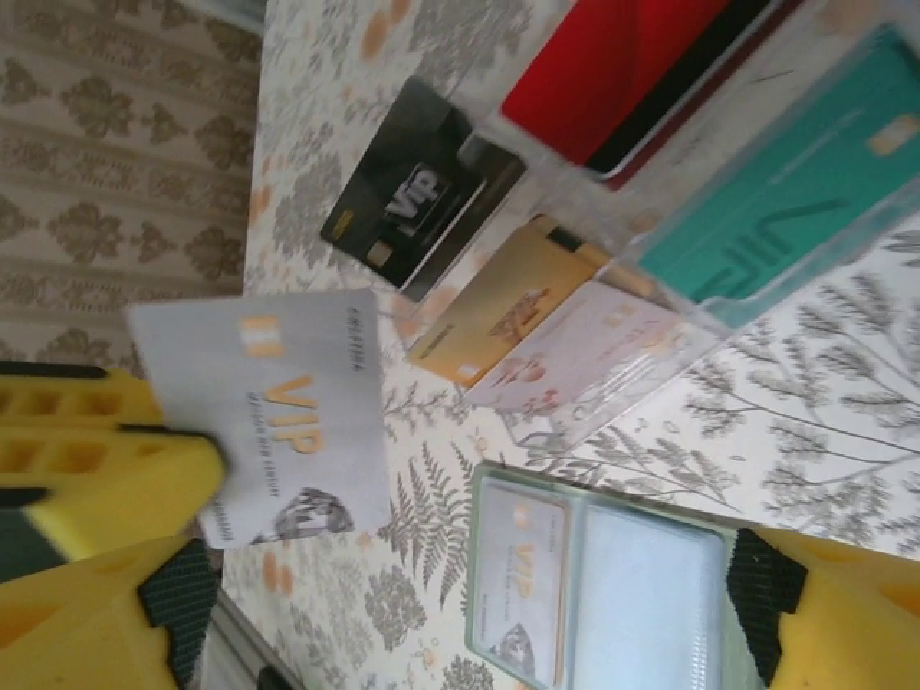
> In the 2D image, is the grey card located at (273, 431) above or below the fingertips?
The grey card located at (273, 431) appears above the fingertips in the 2D image.
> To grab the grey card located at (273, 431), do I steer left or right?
The lateral correction needed for the grey card located at (273, 431) is to the left.
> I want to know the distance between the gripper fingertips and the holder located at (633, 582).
Straight-line range from the fingertips to the holder located at (633, 582): 16.7 centimeters.
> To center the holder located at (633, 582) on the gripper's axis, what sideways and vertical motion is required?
To center the holder located at (633, 582) on the tool axis, the gripper moves 7.0 centimeters to the right and 11.6 centimeters down.
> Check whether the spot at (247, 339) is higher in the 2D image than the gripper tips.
Yes.
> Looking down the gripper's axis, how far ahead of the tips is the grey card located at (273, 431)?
The forward distance from the fingertips along the tool axis to the grey card located at (273, 431) is 5.4 centimeters.
